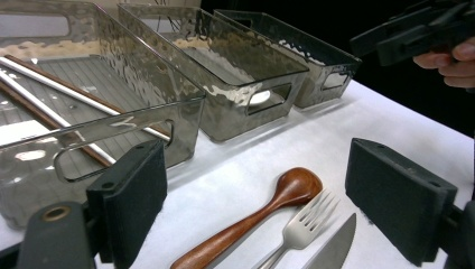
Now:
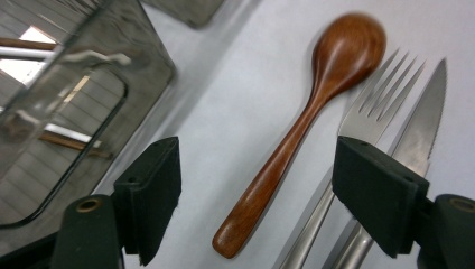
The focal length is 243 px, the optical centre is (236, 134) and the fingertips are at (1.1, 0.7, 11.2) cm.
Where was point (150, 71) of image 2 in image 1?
[177, 150]
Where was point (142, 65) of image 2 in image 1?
[175, 146]
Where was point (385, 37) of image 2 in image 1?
[322, 186]
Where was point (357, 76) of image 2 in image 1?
[303, 199]
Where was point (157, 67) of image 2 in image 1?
[182, 150]
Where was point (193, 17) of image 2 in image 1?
[215, 135]
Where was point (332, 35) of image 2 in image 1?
[291, 173]
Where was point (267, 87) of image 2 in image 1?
[245, 187]
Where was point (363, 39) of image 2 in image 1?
[308, 180]
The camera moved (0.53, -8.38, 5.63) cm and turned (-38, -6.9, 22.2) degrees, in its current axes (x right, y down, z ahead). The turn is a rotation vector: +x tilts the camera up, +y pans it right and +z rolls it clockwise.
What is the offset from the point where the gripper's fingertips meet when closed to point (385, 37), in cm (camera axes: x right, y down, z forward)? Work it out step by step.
In image 1: (322, 186)
Lens distortion: small
With the camera's turn undone = (322, 186) rotated by (38, 6.9, -22.2) degrees = (352, -36)
Parallax in y = -36 - 37 = -73 px
Pixels from centre = -36 - 134 = -170 px
Depth = (focal length * move down - pixels from centre * move ahead) / parallax = (243 * (-8.38) - (-170) * 5.63) / (-73) = (-2036.34 - (-957.1)) / (-73) = -1079.24 / (-73) = 14.8 cm
Right of the camera = (x - centre x) * depth / focal length = (385 - 236) * 14.8 / 243 = 9.1 cm
Down from the camera = (y - centre y) * depth / focal length = (37 - 134) * 14.8 / 243 = -5.9 cm
Offset = (right, down, depth) - fingertips = (9.1, -5.9, 14.8) - (1.1, 0.7, 11.2) = (8.0, -6.6, 3.6) cm
Would the fingertips close on that exact spot? no
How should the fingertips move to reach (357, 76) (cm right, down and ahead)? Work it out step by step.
In image 1: (303, 199)
Lens distortion: small
With the camera's turn undone = (303, 199) rotated by (38, 6.9, -22.2) degrees = (332, -9)
Parallax in y = -9 - 76 = -85 px
Pixels from centre = -9 - 134 = -143 px
Depth = (focal length * move down - pixels from centre * move ahead) / parallax = (243 * (-8.38) - (-143) * 5.63) / (-85) = (-2036.34 - (-805.09)) / (-85) = -1231.25 / (-85) = 14.5 cm
Right of the camera = (x - centre x) * depth / focal length = (357 - 236) * 14.5 / 243 = 7.2 cm
Down from the camera = (y - centre y) * depth / focal length = (76 - 134) * 14.5 / 243 = -3.5 cm
Offset = (right, down, depth) - fingertips = (7.2, -3.5, 14.5) - (1.1, 0.7, 11.2) = (6.1, -4.2, 3.3) cm
Would the fingertips close on that exact spot? no
